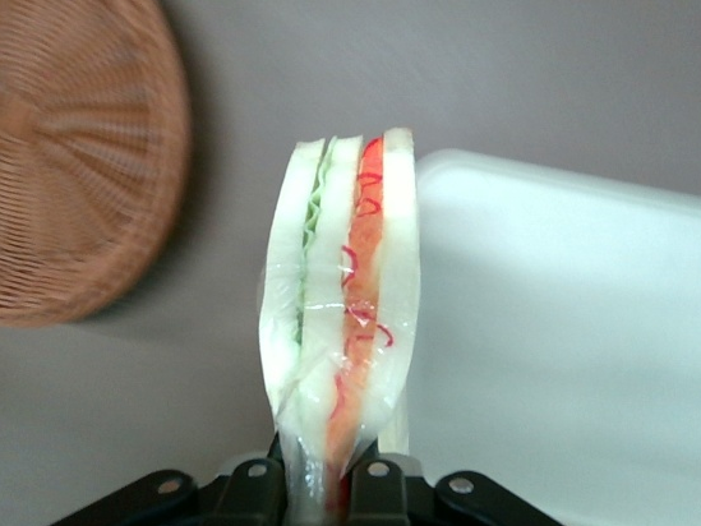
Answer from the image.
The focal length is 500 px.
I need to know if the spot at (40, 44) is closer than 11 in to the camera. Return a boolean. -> false
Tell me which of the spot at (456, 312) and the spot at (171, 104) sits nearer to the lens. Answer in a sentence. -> Looking at the spot at (456, 312) and the spot at (171, 104), what sits nearer the lens is the spot at (171, 104).
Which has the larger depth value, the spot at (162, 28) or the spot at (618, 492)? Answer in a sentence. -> Comparing how far the spot at (162, 28) and the spot at (618, 492) are from the camera, the farther is the spot at (618, 492).
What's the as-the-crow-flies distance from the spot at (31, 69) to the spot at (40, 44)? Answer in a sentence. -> The estimated distance from the spot at (40, 44) to the spot at (31, 69) is 0.8 in.
